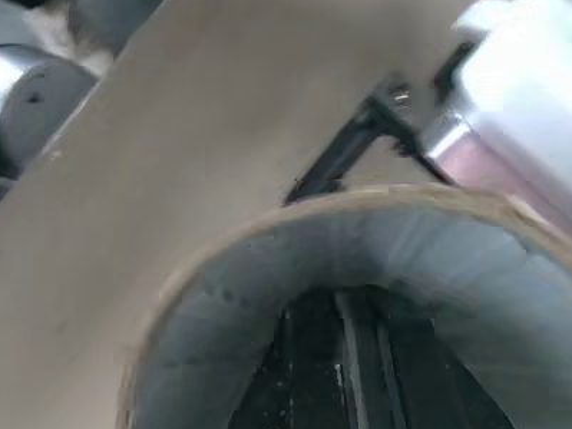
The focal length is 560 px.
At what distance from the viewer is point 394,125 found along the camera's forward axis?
0.490 feet

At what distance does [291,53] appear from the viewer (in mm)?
248

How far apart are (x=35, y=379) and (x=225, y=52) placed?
153 mm

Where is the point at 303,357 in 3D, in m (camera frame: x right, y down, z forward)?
(0.002, 0.018, 0.070)

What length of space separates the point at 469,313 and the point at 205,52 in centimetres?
19.2

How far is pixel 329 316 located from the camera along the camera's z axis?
80 millimetres

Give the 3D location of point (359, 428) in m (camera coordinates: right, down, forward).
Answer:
(0.008, 0.024, 0.060)

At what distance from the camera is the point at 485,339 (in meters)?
0.09

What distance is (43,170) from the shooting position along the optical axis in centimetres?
22.8

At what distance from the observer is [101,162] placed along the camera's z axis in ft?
0.76

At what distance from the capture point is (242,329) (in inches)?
3.55

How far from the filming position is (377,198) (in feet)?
0.23

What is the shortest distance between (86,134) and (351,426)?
203 millimetres

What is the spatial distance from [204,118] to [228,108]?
11mm

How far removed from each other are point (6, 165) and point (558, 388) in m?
0.35

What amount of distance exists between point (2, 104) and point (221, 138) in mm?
191

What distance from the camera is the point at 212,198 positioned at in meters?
0.23

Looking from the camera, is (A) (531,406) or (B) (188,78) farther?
(B) (188,78)

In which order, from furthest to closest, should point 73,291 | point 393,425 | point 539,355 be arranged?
point 73,291 > point 539,355 > point 393,425

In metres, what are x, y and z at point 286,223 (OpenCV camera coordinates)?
(0.000, 0.001, 0.076)

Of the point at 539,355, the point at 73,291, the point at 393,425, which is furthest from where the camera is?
the point at 73,291

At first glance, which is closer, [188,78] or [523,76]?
[523,76]

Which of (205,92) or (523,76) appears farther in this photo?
(205,92)
